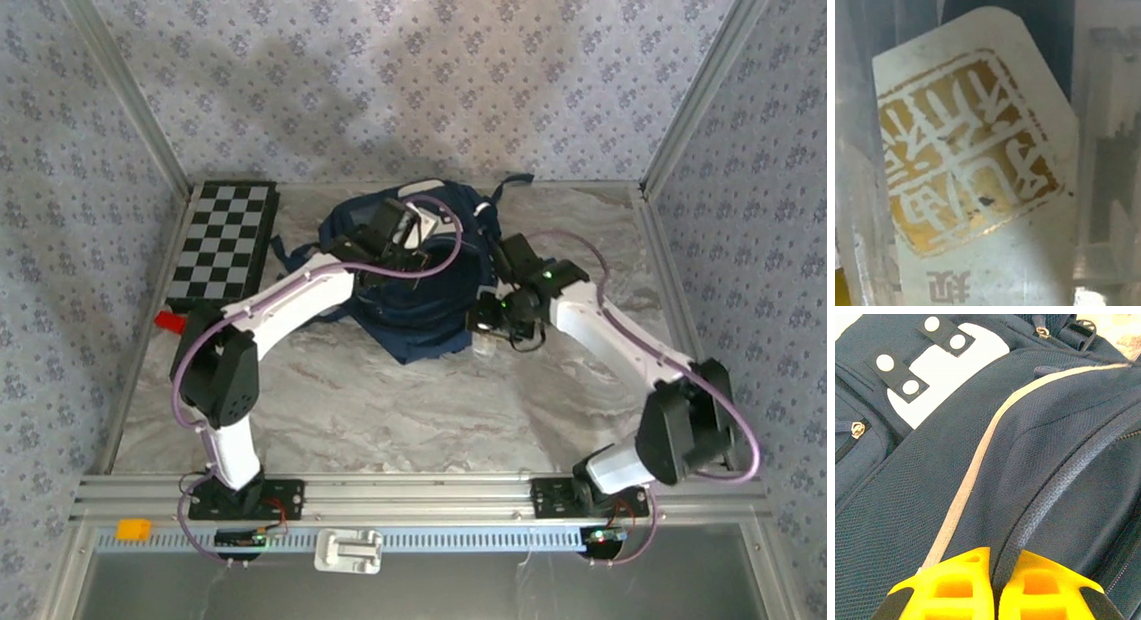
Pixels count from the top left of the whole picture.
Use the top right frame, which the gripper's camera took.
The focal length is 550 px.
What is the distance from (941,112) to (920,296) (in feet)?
0.10

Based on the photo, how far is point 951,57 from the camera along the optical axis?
8.0cm

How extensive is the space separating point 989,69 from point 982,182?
0.67 inches

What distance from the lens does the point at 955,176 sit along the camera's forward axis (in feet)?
0.27

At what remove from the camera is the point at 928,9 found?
78 mm

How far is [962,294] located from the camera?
0.289 ft

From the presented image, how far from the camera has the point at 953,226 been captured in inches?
3.36

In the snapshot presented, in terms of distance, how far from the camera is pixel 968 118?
0.08 meters

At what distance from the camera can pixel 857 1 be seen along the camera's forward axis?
80mm

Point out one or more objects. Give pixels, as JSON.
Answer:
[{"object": "clear plastic case", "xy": [1001, 6]}]

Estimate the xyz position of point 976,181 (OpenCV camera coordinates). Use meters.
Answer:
(-0.002, 0.004, 0.084)

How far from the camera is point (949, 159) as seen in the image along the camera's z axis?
83 mm

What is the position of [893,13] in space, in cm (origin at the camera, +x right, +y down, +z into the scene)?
(-1.4, -2.0, 7.9)
